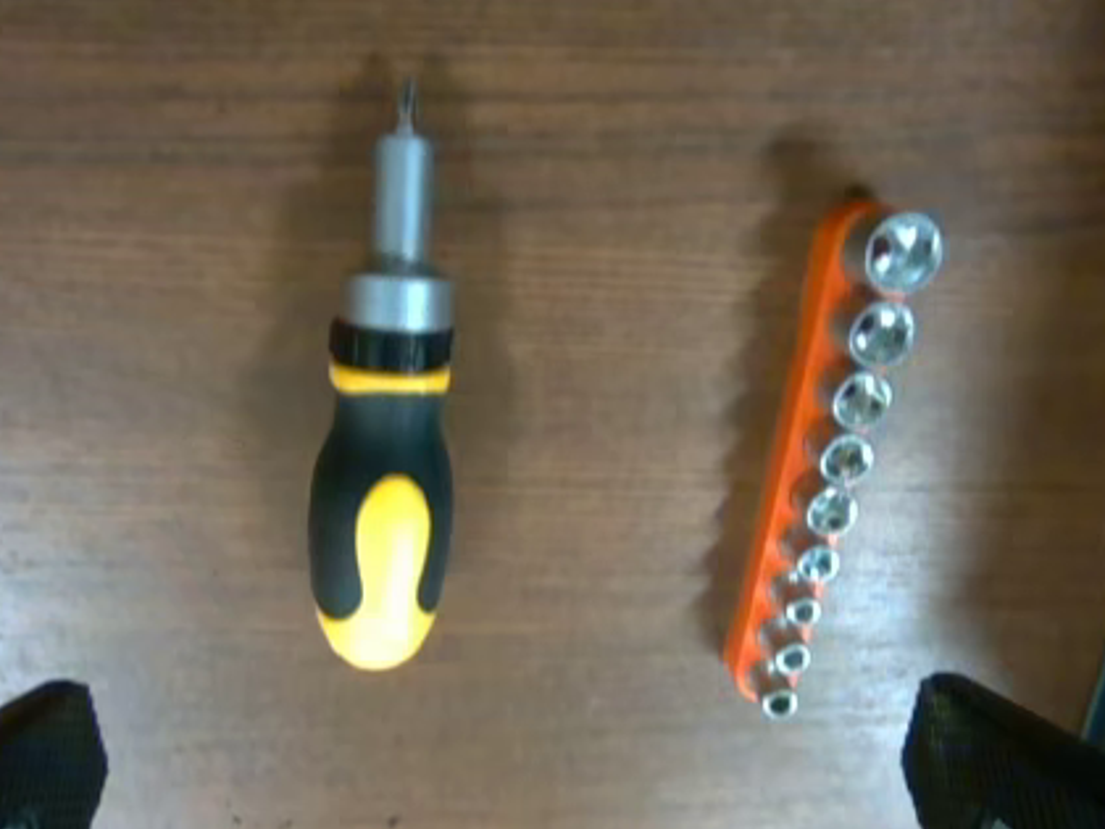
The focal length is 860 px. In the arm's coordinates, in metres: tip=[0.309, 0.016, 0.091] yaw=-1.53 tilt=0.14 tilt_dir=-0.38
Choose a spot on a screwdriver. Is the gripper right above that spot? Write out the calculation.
Screwdriver: pixel (382, 467)
Going straight down, the gripper lands at: (479, 420)
Gap right in the image ≈ -0.019 m
Gap up in the image ≈ 0.001 m
Image right, in the arm's axes = (cos(yaw), sin(yaw)) = (cos(-1.53), sin(-1.53)) = (0.041, -0.999)
Image up, in the arm's axes = (-sin(yaw), cos(yaw)) = (0.999, 0.041)
Move = gap right × image right + gap up × image up = -0.019 × (0.041, -0.999) + 0.001 × (0.999, 0.041) = (0.000, 0.019) m
Target = tip + move = (0.309, 0.016) + (0.000, 0.019) = (0.309, 0.035) m
Length of the move = √(0.000² + 0.019²) = 0.019 m
Lined up (within 0.02 m)? 0.019 < 0.02, so yes
